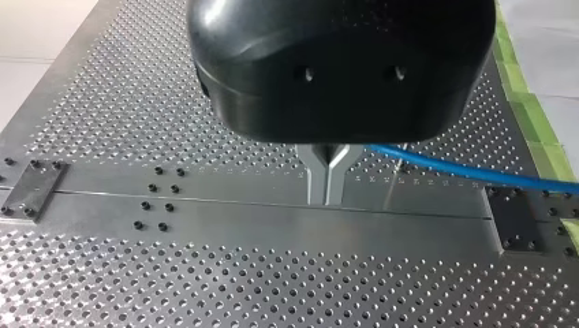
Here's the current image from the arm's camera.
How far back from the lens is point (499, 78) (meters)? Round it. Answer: 0.73
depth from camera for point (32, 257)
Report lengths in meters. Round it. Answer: 0.49
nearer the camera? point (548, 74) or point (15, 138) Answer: point (15, 138)
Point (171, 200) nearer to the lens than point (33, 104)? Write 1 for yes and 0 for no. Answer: 1
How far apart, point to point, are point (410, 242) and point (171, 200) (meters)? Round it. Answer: 0.31
